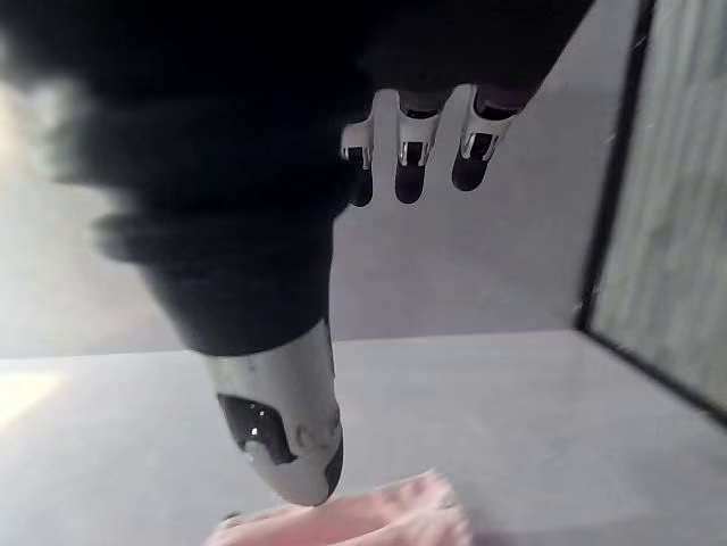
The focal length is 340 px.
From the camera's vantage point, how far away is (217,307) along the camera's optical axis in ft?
0.208

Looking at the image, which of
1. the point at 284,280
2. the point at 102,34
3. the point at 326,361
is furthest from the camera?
the point at 326,361

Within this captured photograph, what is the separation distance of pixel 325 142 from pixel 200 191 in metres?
0.023

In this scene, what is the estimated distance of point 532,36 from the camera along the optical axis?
0.223 feet

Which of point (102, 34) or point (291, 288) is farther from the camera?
point (291, 288)

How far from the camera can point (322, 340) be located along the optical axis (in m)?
0.087

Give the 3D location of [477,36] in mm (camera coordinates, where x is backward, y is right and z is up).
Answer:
(-66, 24, 48)

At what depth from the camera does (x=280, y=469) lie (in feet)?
0.257

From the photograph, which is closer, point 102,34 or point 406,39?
point 102,34

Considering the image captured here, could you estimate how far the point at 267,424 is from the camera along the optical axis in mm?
74

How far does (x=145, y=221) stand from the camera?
0.187ft

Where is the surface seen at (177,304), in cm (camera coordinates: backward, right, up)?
(-6.4, -3.3, -0.4)

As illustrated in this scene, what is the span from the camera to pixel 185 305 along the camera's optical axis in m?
0.064

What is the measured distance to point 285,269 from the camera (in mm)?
64

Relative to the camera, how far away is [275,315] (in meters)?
0.066

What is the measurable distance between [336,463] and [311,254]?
57mm

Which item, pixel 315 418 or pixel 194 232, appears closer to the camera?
pixel 194 232

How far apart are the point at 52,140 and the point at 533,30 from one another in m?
0.088

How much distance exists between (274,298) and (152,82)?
3.7 cm

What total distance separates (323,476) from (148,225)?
6.9 cm

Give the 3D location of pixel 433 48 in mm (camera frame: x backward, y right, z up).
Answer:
(-67, 15, 46)

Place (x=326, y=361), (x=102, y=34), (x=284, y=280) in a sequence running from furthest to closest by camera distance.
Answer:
(x=326, y=361)
(x=284, y=280)
(x=102, y=34)

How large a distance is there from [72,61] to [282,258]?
0.039 meters
